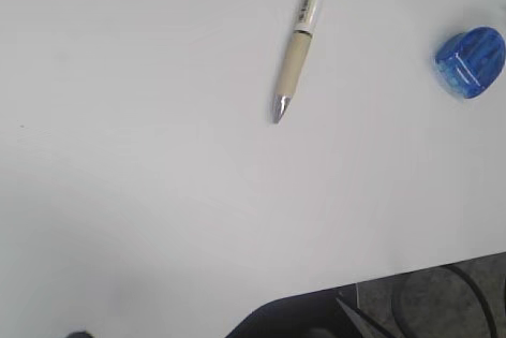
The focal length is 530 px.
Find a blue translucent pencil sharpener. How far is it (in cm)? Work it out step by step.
Position in the image: (471, 60)
Endpoints: (452, 39), (494, 80)
Size in pixels = √((494 - 452)² + (80 - 39)²) = 59 px
Actual size ≈ 3.8 cm
Distance from the camera = focal length · actual size / size in pixels = 530 · 3.8 / 59 = 34.1 cm
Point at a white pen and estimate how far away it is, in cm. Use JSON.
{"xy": [297, 49], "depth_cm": 31.6}
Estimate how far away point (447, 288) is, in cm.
120.8
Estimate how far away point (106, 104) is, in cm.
30.3
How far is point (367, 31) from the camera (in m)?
0.333
